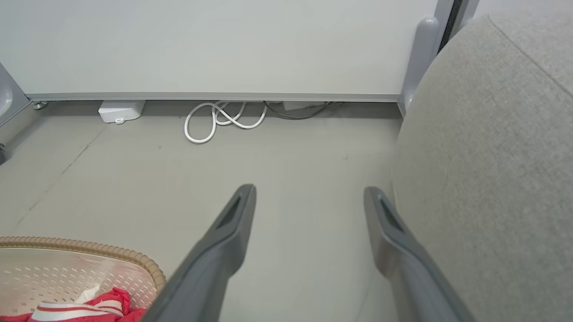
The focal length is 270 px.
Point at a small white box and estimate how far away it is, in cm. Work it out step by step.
Location: (119, 111)
Edges: (99, 112), (141, 112)
Apparent size = 141 - 99 = 42 px
Actual size ~ 10.0 cm
Distance from the camera = focal length * actual size / apparent size = 270 * 10.0 / 42 = 64.3 cm
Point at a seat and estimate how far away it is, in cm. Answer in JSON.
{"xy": [541, 203], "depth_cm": 13.2}
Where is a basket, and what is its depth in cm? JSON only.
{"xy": [69, 246], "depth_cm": 28.1}
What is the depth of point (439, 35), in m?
0.526
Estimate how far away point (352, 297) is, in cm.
40.0
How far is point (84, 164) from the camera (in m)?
0.588
